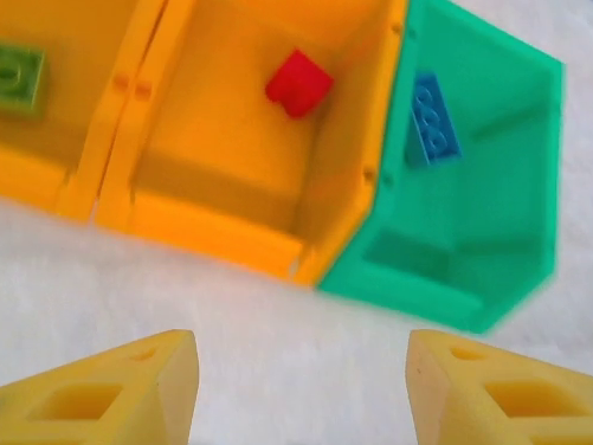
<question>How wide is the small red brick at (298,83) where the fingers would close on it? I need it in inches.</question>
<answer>Approximately 1.3 in</answer>
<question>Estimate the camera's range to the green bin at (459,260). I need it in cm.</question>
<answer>Approximately 31.8 cm</answer>
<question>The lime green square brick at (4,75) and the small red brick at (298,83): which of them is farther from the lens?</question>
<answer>The small red brick</answer>
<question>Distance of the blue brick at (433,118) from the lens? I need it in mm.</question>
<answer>Approximately 324 mm</answer>
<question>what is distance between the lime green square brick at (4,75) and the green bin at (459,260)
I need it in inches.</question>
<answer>Approximately 11.6 in</answer>
